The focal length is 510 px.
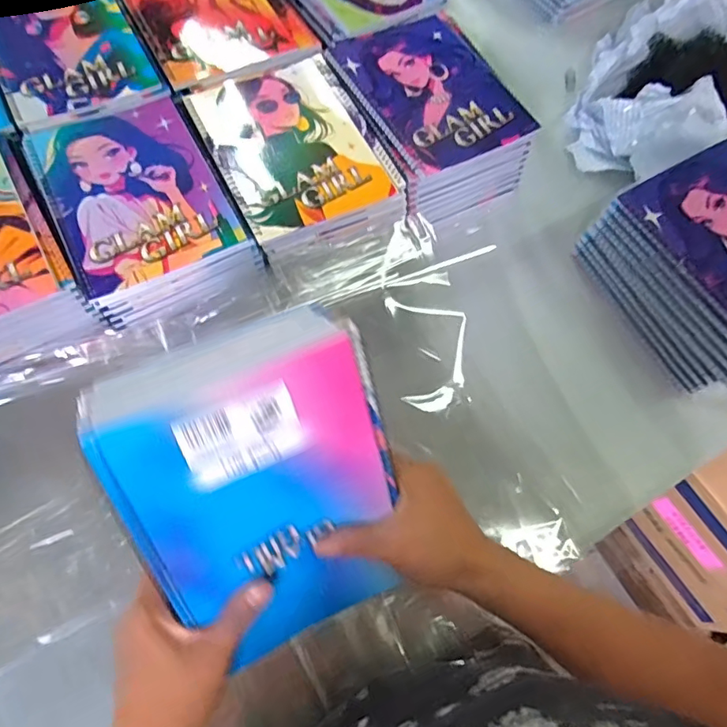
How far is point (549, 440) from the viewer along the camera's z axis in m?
0.53

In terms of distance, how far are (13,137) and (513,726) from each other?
2.003 feet

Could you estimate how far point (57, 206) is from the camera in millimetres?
442

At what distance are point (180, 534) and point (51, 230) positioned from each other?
0.32 metres

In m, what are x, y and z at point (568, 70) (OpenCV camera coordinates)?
(0.274, -0.397, 0.723)

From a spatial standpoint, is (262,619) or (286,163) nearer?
(262,619)

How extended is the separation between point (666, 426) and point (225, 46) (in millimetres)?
607

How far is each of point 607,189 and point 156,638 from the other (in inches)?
25.61

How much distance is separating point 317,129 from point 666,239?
343mm

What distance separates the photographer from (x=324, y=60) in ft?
1.81

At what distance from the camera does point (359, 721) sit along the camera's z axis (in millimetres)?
303

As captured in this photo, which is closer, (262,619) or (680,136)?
(262,619)

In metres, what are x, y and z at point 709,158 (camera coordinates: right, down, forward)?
(0.322, -0.193, 0.513)

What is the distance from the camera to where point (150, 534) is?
0.894 feet

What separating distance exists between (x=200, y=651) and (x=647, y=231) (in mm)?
503

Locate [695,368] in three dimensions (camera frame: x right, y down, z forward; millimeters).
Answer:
(314, 5, 523)

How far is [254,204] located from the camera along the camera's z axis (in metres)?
0.47

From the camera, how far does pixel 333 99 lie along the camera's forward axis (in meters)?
0.53

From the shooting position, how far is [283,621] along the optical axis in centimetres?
32.8

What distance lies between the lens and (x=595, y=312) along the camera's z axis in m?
0.58

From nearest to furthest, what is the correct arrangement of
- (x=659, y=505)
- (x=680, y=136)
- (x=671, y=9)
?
(x=680, y=136) < (x=671, y=9) < (x=659, y=505)

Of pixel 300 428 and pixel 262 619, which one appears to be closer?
pixel 300 428

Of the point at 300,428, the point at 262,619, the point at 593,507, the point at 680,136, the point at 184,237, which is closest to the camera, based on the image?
the point at 300,428
